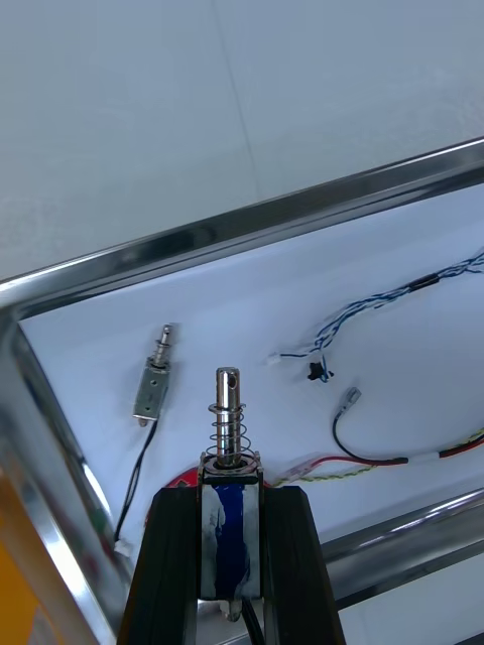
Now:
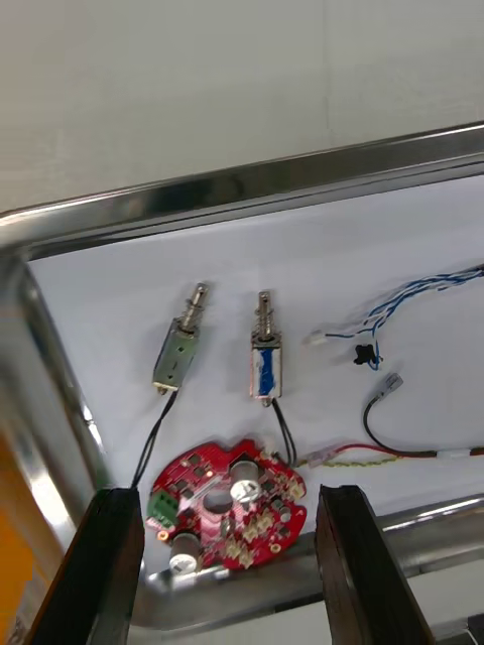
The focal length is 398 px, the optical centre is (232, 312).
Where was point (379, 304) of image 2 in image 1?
[325, 325]
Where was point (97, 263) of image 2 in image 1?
[77, 317]
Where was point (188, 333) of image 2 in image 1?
[160, 368]
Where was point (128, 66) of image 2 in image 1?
[89, 160]
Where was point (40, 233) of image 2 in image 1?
[27, 295]
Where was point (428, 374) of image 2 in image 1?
[382, 384]
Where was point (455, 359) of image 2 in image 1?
[404, 368]
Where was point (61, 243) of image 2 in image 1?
[45, 303]
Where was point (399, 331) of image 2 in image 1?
[348, 347]
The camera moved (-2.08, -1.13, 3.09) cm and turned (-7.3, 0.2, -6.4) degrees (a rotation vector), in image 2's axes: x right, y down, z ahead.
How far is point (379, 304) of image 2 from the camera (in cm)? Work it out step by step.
Match in image 1: (325, 325)
Lens distortion: small
Without the rotation = (325, 325) rotated by (7.3, -0.2, 6.4) degrees = (325, 285)
Disparity in x = 325 - 379 = -54 px
Pixels from centre = 325 - 232 = 93 px
Depth = (focal length * move right - pixels from centre * move ahead) / disparity = (398 * (-2.08) - 93 * 3.09) / (-54) = (-827.84 - 287.37) / (-54) = -1115.21 / (-54) = 20.7 cm
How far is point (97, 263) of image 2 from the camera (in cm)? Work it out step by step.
Match in image 1: (77, 317)
Lens distortion: small
Without the rotation = (77, 317) rotated by (7.3, -0.2, 6.4) degrees = (77, 249)
Disparity in x = 77 - 97 = -20 px
Pixels from centre = 77 - 232 = -155 px
Depth = (focal length * move right - pixels from centre * move ahead) / disparity = (398 * (-2.08) - (-155) * 3.09) / (-20) = (-827.84 - (-478.95)) / (-20) = -348.89 / (-20) = 17.4 cm
